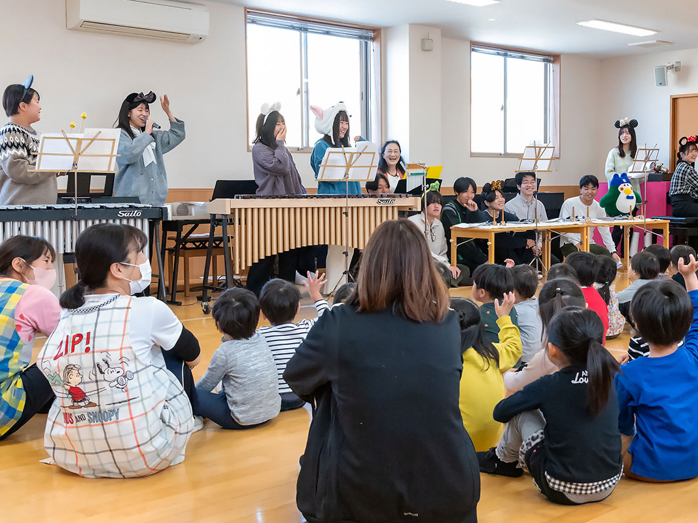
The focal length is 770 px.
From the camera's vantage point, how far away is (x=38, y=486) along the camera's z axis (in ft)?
8.69

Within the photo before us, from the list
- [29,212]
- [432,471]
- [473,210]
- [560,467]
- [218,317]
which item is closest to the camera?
[432,471]

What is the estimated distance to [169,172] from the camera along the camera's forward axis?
25.8ft

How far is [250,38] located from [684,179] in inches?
211

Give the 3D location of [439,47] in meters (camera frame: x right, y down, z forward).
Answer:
(1.13, -2.68, 9.56)

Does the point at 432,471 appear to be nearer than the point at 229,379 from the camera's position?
Yes

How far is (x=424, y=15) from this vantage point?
8.84 m

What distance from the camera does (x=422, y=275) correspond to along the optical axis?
76.2 inches

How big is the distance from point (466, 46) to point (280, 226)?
5.64 meters

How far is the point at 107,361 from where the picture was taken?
2527 millimetres

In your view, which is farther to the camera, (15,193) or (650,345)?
(15,193)

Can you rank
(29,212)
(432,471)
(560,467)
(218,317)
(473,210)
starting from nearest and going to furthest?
1. (432,471)
2. (560,467)
3. (218,317)
4. (29,212)
5. (473,210)

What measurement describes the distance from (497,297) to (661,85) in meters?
9.45

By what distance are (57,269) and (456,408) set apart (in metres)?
4.16

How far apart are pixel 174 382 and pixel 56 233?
274cm

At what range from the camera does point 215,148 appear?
819 centimetres

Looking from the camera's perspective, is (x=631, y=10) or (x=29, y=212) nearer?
(x=29, y=212)

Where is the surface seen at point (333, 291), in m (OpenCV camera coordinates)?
(-0.13, 0.26, 6.63)

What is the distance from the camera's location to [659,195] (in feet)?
32.6

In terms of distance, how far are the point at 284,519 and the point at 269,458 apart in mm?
573

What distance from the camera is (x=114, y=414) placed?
256 cm

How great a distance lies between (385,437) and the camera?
1941mm

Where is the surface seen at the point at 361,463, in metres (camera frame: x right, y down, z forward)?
(0.03, 0.52, 1.97)
